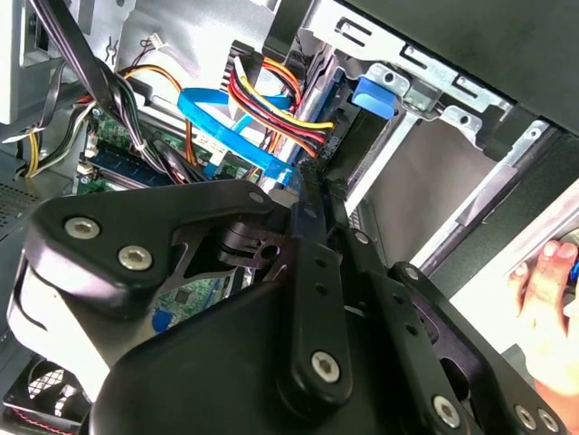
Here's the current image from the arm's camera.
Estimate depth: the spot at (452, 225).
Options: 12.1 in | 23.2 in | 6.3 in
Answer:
6.3 in
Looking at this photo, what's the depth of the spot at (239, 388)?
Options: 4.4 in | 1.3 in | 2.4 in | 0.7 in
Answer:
2.4 in
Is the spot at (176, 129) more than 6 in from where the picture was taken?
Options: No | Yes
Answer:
Yes
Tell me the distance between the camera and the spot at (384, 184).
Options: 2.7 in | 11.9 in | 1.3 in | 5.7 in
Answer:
11.9 in
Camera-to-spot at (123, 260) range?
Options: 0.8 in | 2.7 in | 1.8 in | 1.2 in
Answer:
2.7 in
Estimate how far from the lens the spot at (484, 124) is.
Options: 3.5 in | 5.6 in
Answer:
5.6 in
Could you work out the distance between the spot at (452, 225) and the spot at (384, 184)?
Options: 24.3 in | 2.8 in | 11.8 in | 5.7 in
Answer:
5.7 in
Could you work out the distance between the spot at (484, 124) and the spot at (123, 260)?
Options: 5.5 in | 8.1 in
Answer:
5.5 in
